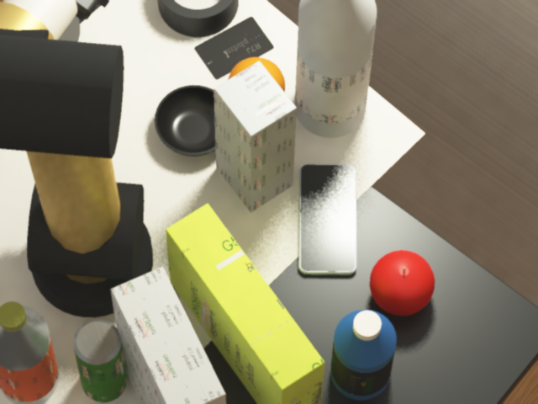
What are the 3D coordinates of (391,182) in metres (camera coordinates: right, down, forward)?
(0.198, -0.032, 3.444)

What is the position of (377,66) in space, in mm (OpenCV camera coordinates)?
(162, -200, 3153)

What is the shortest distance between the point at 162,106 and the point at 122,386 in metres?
0.361

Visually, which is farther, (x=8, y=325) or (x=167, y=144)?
(x=167, y=144)

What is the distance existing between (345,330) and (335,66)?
0.996ft

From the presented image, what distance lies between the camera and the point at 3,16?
2.233 metres

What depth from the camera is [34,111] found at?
2.012 m

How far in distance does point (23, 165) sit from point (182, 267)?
0.289 metres

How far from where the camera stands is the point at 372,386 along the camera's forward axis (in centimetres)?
240.8

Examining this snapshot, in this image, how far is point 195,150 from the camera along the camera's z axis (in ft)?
8.420

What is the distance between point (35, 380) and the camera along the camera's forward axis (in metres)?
2.368

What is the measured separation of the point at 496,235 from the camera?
10.899ft

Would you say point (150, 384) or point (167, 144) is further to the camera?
point (167, 144)

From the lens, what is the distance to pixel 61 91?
2009 mm

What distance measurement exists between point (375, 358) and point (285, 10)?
998mm

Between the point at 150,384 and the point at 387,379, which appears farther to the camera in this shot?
the point at 387,379

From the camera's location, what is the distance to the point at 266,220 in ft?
8.320
